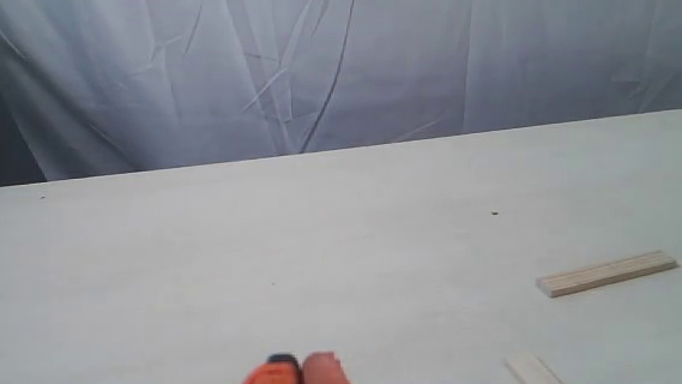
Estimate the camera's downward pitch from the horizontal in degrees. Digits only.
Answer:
27
